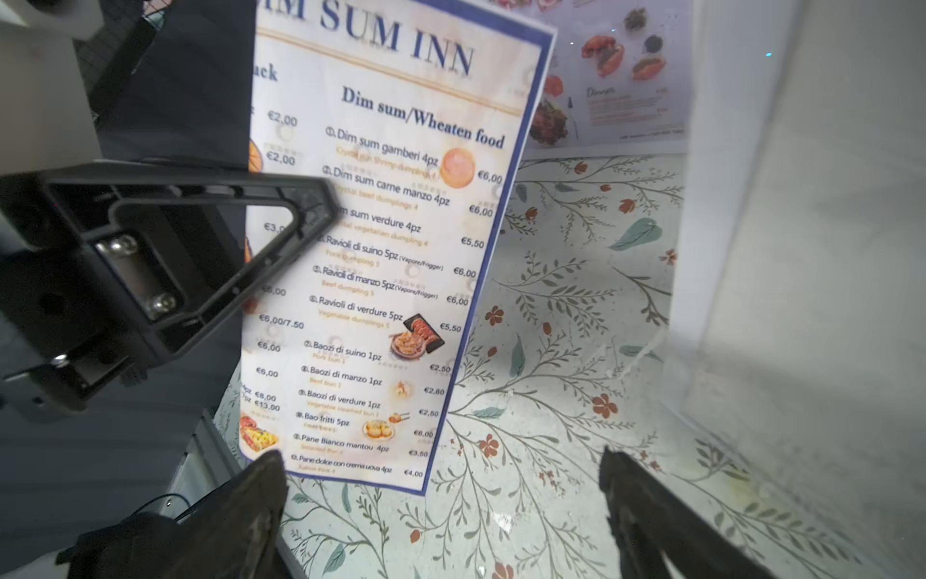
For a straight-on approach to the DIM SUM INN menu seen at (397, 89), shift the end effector 20 mm left and 94 mm up.
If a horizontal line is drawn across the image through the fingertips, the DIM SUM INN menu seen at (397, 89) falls above it.
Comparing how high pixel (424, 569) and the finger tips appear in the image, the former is lower.
